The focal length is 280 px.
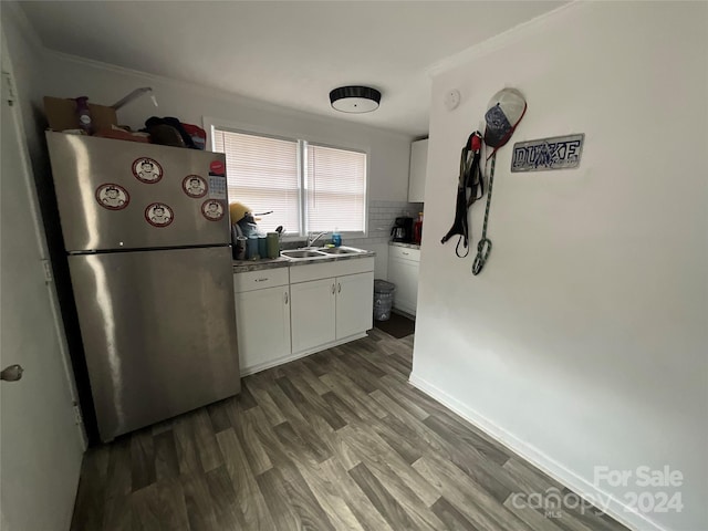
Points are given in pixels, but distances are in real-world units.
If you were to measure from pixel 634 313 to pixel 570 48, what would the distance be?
121cm

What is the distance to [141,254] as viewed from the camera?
1557 millimetres

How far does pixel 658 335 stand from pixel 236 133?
3.04m

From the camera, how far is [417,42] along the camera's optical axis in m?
1.55

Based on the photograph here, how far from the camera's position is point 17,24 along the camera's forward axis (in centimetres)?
137

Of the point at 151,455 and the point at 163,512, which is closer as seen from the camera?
the point at 163,512

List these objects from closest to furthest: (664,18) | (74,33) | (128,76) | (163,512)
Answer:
(664,18) → (163,512) → (74,33) → (128,76)

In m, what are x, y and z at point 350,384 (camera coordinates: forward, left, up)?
(2.22, 0.03, -0.94)

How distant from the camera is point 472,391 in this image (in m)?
1.85

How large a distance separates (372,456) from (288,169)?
253 cm

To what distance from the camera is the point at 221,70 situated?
6.35ft

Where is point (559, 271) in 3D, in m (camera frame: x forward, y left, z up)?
(1.39, -1.01, -0.03)

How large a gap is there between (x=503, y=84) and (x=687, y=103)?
739 millimetres

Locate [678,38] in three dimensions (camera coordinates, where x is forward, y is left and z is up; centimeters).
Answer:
(102, -118, 83)

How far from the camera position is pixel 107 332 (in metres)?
1.54

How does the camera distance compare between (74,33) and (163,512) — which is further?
(74,33)

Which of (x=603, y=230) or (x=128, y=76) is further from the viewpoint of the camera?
(x=128, y=76)

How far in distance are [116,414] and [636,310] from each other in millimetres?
2677

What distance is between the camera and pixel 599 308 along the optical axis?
1.29 metres

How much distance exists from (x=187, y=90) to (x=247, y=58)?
79cm

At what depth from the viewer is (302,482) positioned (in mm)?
1431

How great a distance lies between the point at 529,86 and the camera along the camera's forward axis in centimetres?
141

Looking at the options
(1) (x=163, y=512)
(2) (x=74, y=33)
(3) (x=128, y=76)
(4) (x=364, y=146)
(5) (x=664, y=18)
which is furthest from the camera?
(4) (x=364, y=146)
